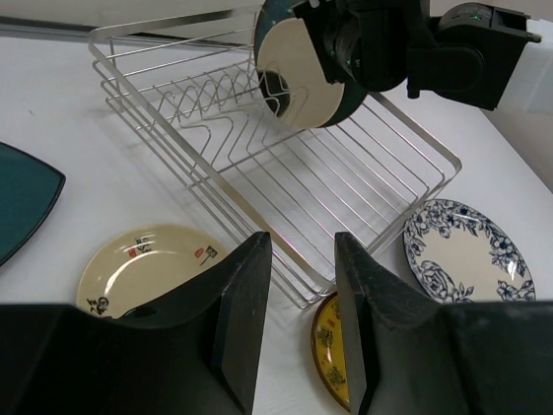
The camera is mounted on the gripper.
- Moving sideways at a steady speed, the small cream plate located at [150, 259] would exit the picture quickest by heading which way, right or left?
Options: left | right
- left
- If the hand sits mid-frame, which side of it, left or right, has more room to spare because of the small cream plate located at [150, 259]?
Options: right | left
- right
